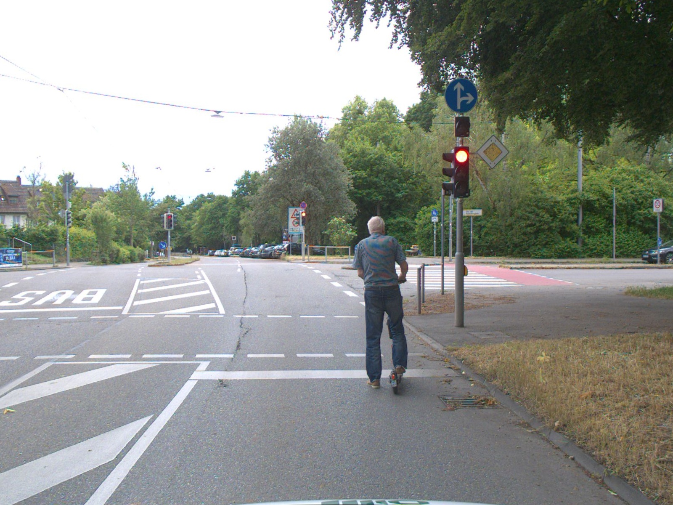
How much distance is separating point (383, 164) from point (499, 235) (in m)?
19.8

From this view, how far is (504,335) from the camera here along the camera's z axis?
10.8 metres

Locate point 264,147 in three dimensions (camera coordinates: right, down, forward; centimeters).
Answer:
(-572, -803, 5421)

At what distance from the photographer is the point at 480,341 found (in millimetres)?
10359

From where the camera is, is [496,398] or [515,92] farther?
[515,92]

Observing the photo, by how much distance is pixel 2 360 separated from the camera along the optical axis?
8981mm

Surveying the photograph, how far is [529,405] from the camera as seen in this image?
626 cm

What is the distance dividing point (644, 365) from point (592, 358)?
0.61m

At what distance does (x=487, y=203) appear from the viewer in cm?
4533

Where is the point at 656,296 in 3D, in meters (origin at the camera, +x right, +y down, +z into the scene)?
(7.95, 1.03, 16.83)

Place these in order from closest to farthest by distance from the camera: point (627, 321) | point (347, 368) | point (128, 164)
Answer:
1. point (347, 368)
2. point (627, 321)
3. point (128, 164)

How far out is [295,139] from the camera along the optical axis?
168ft

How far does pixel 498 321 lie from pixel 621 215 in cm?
3429

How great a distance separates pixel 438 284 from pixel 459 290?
2600mm

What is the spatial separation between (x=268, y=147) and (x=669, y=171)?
2989cm

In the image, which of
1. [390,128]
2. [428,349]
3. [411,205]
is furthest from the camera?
[390,128]

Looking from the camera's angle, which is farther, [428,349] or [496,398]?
[428,349]

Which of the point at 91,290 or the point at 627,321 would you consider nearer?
the point at 627,321

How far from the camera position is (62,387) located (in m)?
7.21

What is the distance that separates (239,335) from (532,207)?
34065 mm

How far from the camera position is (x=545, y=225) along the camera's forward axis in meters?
42.2

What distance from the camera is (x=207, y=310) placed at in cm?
1521

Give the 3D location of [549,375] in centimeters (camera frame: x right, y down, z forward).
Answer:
(211, 116, 674)
